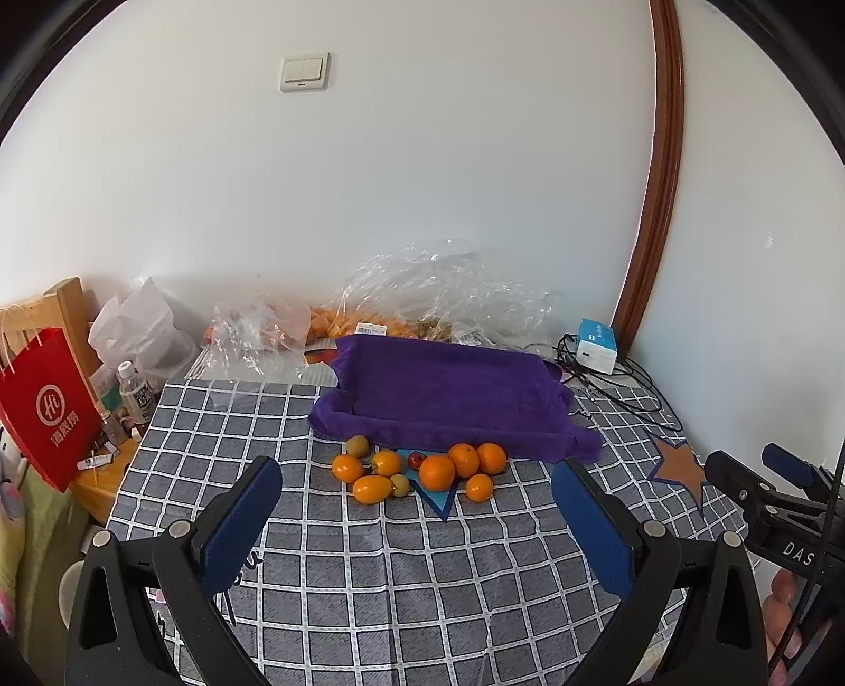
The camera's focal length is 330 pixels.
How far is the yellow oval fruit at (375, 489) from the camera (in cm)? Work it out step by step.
Actual span ≈ 4.1 cm
Endpoints: (352, 489), (392, 489)
Apparent span = 392 - 352 = 40 px
Distance from the camera = focal length · actual span / apparent span = 330 · 4.1 / 40 = 33.8 cm
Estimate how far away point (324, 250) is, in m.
0.589
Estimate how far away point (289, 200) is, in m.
0.526
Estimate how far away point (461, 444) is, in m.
0.366
